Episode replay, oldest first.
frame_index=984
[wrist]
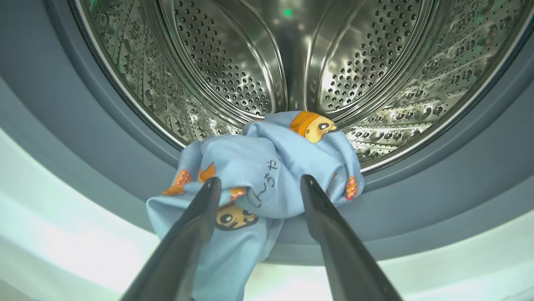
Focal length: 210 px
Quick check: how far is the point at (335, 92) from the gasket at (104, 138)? ~39.1cm
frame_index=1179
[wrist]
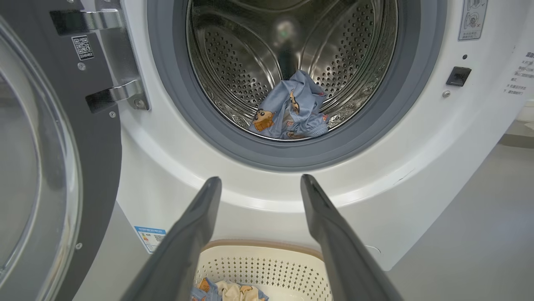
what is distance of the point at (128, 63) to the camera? ~22.5cm
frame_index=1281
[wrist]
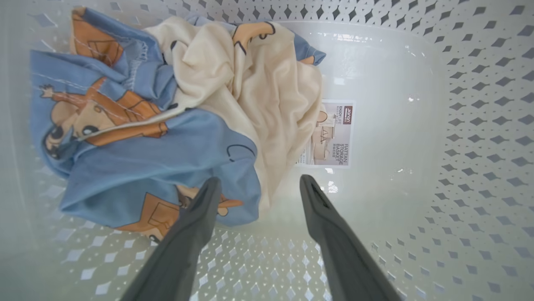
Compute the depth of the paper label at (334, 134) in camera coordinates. ~16.7cm
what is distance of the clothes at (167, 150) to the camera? ~10.2cm
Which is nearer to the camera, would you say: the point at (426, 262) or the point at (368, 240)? The point at (426, 262)
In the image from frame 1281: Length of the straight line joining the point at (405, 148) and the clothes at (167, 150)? ~17.2cm
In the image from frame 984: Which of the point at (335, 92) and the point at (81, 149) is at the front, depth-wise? The point at (81, 149)
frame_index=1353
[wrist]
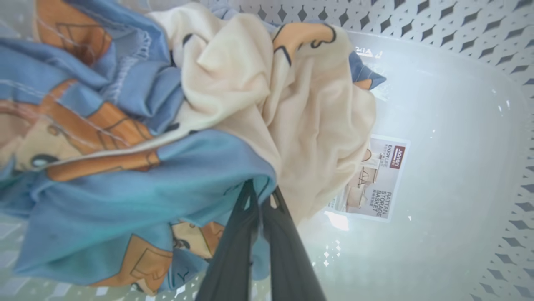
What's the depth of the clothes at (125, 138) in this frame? ~6.3cm
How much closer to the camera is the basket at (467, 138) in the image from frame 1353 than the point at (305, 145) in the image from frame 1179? 19.5cm
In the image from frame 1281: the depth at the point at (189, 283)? ~6.7cm
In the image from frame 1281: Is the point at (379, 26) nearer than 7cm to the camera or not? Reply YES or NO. NO
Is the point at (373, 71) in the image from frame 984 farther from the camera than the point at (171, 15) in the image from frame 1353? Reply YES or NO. YES
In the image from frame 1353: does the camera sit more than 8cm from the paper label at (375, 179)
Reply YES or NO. YES
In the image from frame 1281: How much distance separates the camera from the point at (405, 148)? ~16.3cm
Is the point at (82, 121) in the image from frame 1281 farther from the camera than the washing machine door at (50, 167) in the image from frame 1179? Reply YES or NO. NO
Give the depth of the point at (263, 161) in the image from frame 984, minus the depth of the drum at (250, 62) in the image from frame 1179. -42.1cm
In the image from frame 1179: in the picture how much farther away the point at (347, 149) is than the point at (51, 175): ~12.2cm
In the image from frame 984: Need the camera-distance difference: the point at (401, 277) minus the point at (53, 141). ~3.1cm
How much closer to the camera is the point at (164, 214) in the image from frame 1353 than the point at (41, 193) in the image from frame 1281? 2.3cm
